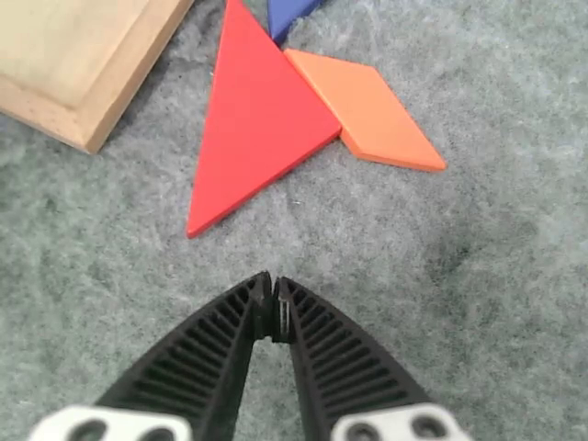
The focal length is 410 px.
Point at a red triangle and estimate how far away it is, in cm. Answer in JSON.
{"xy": [268, 121], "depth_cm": 14.9}
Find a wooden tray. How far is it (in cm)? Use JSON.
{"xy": [76, 57], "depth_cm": 14.9}
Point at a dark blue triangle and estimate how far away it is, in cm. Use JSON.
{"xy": [277, 18], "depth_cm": 15.9}
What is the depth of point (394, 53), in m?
0.173
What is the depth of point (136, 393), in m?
0.082
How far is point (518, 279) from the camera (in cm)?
16.2
